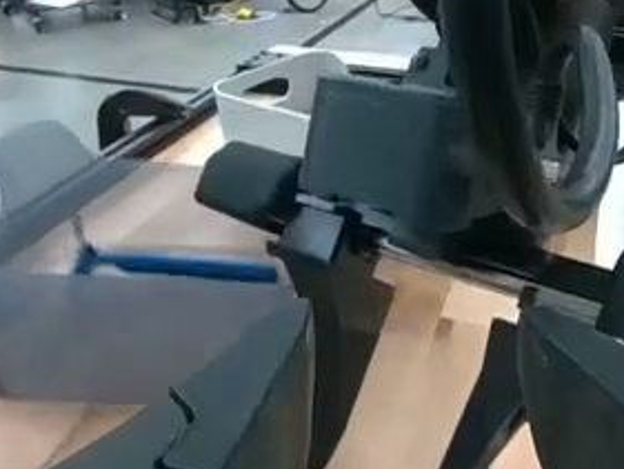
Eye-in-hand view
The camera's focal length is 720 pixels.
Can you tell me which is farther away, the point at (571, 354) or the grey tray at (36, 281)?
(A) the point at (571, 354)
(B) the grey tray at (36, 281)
(B) the grey tray at (36, 281)
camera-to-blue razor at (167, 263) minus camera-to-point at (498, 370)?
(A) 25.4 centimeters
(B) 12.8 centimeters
(B) 12.8 centimeters
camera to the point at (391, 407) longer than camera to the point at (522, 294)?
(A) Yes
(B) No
(A) Yes
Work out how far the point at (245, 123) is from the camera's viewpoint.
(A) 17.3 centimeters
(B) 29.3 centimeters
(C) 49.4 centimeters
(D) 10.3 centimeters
(C) 49.4 centimeters
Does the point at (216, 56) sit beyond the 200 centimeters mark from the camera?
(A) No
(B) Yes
(B) Yes
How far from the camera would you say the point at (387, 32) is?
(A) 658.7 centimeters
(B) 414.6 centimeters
(B) 414.6 centimeters
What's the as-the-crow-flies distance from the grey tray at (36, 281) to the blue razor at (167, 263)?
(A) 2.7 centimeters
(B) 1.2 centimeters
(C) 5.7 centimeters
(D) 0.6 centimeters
(C) 5.7 centimeters
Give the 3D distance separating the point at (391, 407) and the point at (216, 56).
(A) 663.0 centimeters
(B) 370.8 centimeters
(B) 370.8 centimeters
